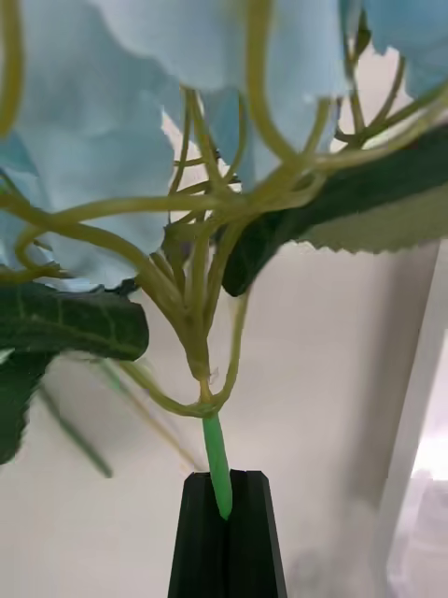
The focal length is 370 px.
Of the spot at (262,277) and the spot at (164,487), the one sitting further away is the spot at (164,487).
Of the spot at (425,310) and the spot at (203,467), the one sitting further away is the spot at (203,467).
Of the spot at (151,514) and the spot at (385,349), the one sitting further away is the spot at (151,514).
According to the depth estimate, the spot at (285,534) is 29.8 cm from the camera.
